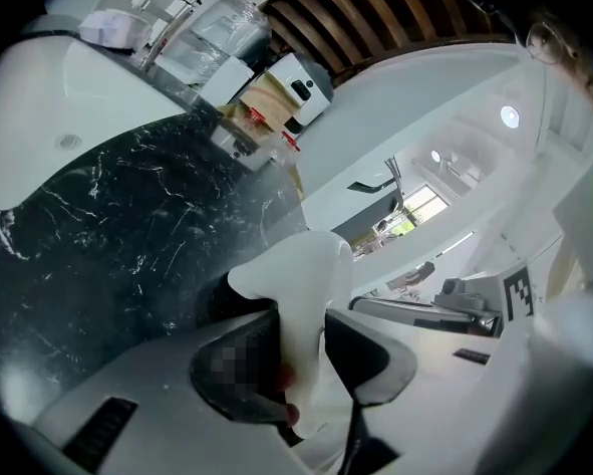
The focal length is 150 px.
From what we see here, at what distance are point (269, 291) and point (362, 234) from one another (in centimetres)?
146.9

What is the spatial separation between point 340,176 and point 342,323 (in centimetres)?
71.4

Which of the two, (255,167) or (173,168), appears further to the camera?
(255,167)

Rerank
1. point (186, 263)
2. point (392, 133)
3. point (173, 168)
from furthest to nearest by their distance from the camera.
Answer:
point (392, 133)
point (173, 168)
point (186, 263)

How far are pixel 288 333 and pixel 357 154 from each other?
30.62 inches

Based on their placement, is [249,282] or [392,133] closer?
[249,282]

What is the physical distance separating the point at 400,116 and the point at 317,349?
0.964 meters

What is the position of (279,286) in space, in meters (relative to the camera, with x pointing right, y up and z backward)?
(-0.011, -0.032, -0.094)

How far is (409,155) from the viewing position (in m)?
5.372

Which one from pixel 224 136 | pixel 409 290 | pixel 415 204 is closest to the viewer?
pixel 224 136

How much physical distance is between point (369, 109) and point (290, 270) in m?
1.182

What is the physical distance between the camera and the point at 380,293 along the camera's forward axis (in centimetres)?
133.2

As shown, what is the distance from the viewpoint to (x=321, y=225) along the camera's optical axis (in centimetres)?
119.9

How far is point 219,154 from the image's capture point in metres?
0.185

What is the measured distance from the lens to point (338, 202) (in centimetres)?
107.5

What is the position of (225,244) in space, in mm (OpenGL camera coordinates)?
(-60, -6, -122)

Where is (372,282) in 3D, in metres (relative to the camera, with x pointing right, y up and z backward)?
(0.629, -0.376, -1.142)

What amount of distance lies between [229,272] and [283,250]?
0.153ft

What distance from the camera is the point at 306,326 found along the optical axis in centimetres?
8.6

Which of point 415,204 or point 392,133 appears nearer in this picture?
point 392,133

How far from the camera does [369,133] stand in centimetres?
64.8

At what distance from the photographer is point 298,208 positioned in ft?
1.054

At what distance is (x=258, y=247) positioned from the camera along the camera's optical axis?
154 mm
